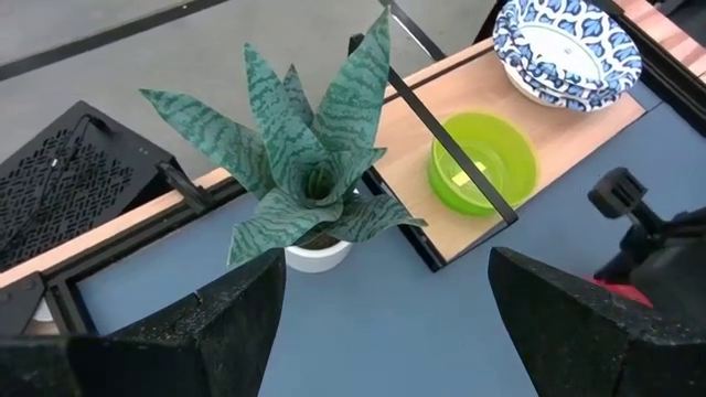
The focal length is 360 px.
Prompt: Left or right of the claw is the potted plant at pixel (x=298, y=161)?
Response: left

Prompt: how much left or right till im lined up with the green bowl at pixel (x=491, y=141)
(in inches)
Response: 6.1 in right

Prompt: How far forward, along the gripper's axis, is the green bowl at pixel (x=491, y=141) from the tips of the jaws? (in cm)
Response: about 34.3 cm

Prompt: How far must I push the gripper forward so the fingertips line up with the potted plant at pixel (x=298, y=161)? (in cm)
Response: about 17.0 cm

